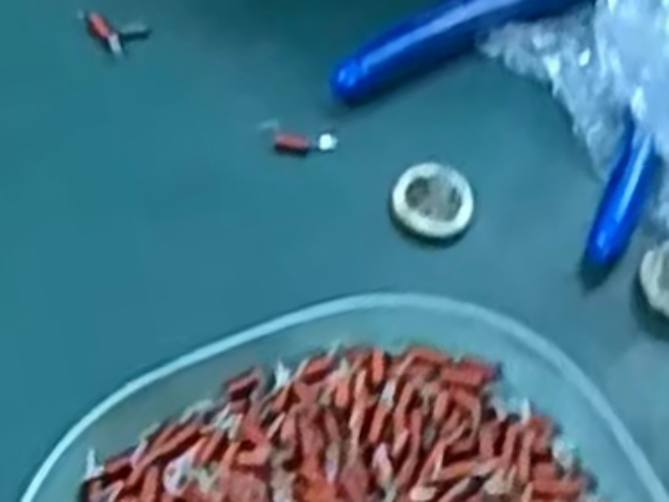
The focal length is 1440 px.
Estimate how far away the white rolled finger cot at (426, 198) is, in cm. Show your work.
Endpoints: (388, 204), (475, 204)
Actual size ≈ 2.2 cm
Size in pixels = 475 - 388 = 87 px
Depth = focal length · actual size / size in pixels = 1440 · 2.2 / 87 = 36.4 cm
